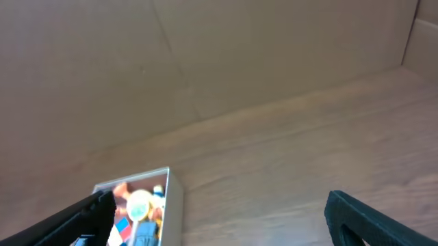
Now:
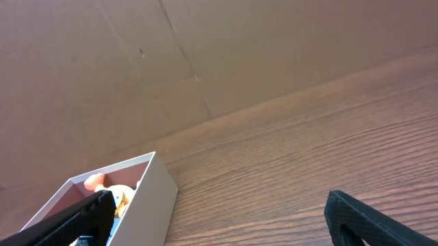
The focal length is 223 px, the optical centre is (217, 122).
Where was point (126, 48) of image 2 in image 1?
[127, 65]
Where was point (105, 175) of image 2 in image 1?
[128, 183]
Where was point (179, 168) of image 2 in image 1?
[181, 170]
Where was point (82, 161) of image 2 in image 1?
[83, 154]
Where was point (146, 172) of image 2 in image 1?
[168, 188]
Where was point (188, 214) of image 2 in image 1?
[196, 211]
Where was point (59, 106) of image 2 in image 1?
[61, 110]
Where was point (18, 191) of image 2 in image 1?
[22, 181]
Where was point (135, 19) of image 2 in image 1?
[137, 41]
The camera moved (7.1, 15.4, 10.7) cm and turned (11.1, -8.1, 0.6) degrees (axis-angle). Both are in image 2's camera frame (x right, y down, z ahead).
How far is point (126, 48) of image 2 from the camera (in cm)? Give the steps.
Same point in image 1: (127, 65)
Lens distortion: small
Without the rotation = (127, 65) rotated by (-11.1, 8.1, -0.6) degrees = (164, 112)
Parallax in y = 112 - 48 = 64 px
Pixels from centre = 112 - 122 = -10 px
Depth = (focal length * move down - pixels from centre * move ahead) / parallax = (223 * 15.4 - (-10) * 10.7) / 64 = (3434.2 - (-107)) / 64 = 3541.2 / 64 = 55.3 cm
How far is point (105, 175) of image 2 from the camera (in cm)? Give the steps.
Same point in image 1: (128, 183)
Lens distortion: small
Without the rotation = (128, 183) rotated by (-11.1, 8.1, -0.6) degrees = (159, 229)
Parallax in x = 159 - 105 = 54 px
Pixels from centre = 159 - 217 = -58 px
Depth = (focal length * move right - pixels from centre * move ahead) / parallax = (223 * 7.1 - (-58) * 10.7) / 54 = (1583.3 - (-620.6)) / 54 = 2203.9 / 54 = 40.8 cm
